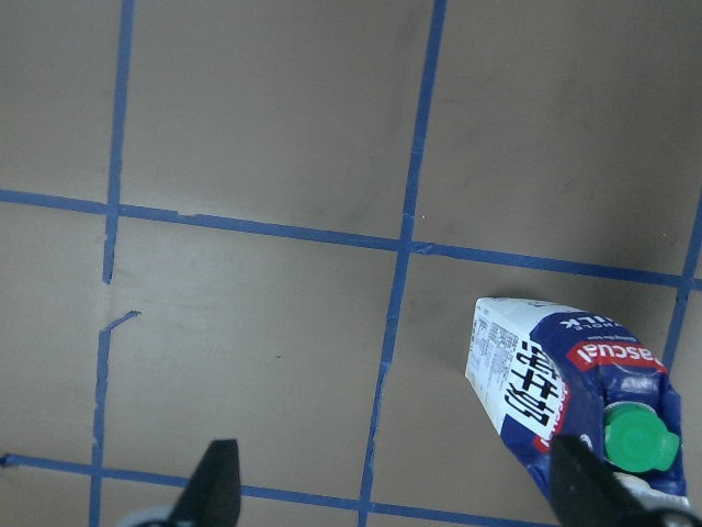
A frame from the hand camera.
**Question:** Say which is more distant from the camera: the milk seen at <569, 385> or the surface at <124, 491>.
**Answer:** surface at <124, 491>

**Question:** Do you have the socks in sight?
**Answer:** No.

